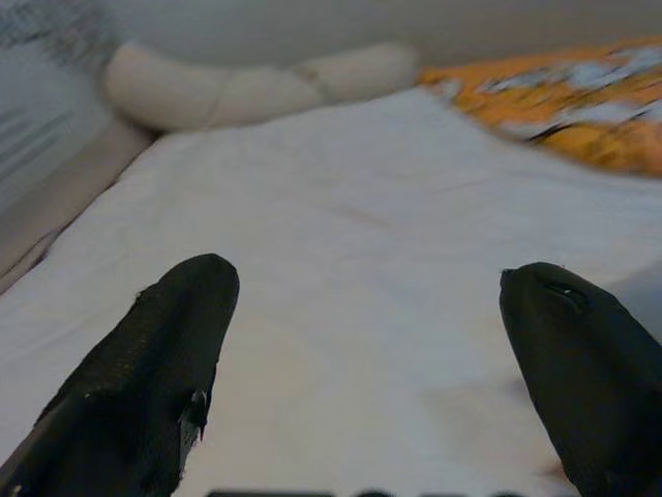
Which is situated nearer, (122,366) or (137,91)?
(122,366)

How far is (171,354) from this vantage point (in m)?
0.066

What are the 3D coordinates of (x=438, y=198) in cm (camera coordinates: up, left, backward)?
(6.9, -13.9, -57.2)

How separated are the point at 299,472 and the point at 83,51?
0.988 m

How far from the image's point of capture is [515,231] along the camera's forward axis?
480 millimetres

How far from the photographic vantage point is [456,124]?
0.796m

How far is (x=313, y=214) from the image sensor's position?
58.3 cm

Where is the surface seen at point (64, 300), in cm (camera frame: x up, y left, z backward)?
(-6.0, 31.6, -49.2)

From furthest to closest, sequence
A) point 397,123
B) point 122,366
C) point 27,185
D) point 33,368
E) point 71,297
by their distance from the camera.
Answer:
point 397,123
point 27,185
point 71,297
point 33,368
point 122,366

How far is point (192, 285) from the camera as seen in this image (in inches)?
3.14

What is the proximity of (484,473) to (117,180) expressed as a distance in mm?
811

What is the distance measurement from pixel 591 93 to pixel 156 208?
810 mm

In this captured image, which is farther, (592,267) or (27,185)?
(27,185)

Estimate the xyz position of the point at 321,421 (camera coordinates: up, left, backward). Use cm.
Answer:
(-12.7, 1.0, -31.2)

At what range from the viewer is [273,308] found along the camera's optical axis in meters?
0.429

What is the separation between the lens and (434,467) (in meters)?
0.272

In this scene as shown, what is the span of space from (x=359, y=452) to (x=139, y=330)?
0.849ft

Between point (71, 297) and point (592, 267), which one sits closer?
point (592, 267)

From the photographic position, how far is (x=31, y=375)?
393mm

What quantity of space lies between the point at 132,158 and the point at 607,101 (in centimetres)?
93.1

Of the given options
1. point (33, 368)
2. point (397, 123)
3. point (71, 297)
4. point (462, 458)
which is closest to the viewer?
point (462, 458)

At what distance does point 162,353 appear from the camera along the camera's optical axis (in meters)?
0.064

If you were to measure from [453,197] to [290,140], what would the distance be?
41.0 centimetres
